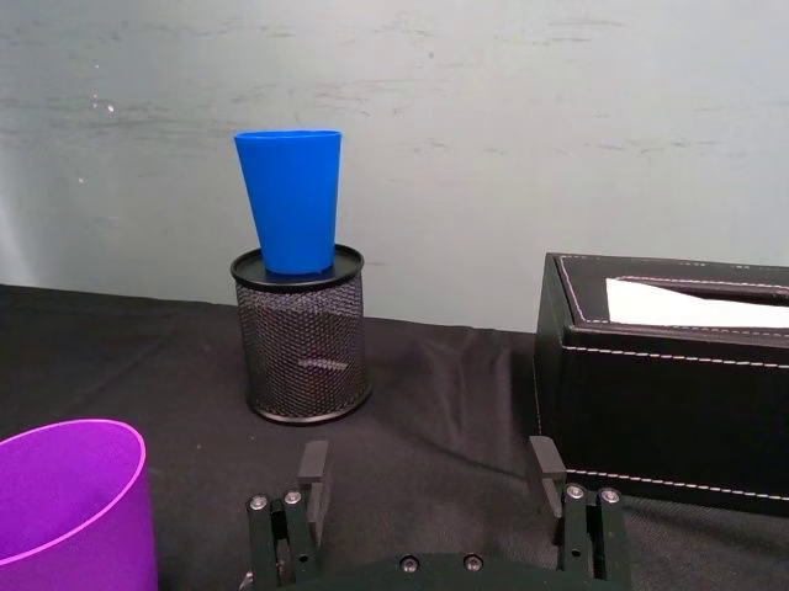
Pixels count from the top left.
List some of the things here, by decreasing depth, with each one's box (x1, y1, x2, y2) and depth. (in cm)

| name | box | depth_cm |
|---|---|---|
| black mesh pen holder | [231, 245, 371, 424] | 28.7 |
| blue cup | [234, 131, 341, 275] | 26.8 |
| white tissue | [607, 278, 789, 329] | 24.9 |
| black tissue box | [534, 254, 789, 515] | 23.1 |
| purple cup | [0, 420, 158, 591] | 19.0 |

